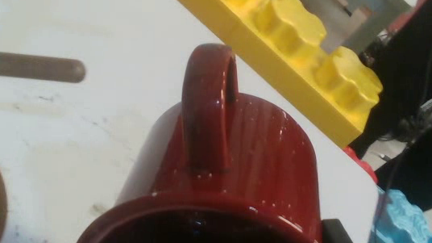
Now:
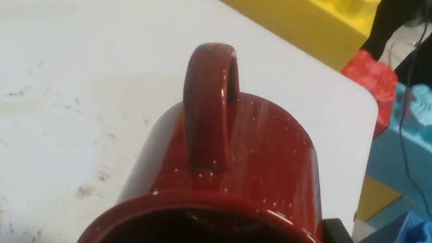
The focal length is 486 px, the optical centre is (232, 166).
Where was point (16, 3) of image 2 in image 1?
[60, 17]
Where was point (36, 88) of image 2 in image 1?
[67, 98]
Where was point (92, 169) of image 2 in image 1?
[108, 190]
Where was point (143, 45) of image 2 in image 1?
[172, 85]
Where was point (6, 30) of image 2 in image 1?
[47, 38]
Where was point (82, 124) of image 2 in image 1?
[106, 144]
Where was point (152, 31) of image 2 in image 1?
[182, 75]
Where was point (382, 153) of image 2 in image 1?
out of view
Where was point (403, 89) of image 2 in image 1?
[381, 191]
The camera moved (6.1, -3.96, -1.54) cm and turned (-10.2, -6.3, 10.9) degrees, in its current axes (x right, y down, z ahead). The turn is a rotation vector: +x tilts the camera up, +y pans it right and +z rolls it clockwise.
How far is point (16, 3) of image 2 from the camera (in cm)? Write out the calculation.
Match in image 1: (60, 17)
Lens distortion: small
Without the rotation = (60, 17) rotated by (10.2, 6.3, -10.9) degrees = (75, -44)
Disparity in x = 75 - 16 = 59 px
Pixels from centre = 75 - 232 = -157 px
Depth = (focal length * move right - pixels from centre * move ahead) / disparity = (486 * 6.1 - (-157) * (-1.54)) / 59 = (2964.6 - 241.78) / 59 = 2722.82 / 59 = 46.1 cm
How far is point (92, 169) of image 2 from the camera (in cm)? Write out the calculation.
Match in image 1: (108, 190)
Lens distortion: small
Without the rotation = (108, 190) rotated by (10.2, 6.3, -10.9) degrees = (162, 122)
Disparity in x = 162 - 92 = 70 px
Pixels from centre = 162 - 232 = -70 px
Depth = (focal length * move right - pixels from centre * move ahead) / disparity = (486 * 6.1 - (-70) * (-1.54)) / 70 = (2964.6 - 107.8) / 70 = 2856.8 / 70 = 40.8 cm
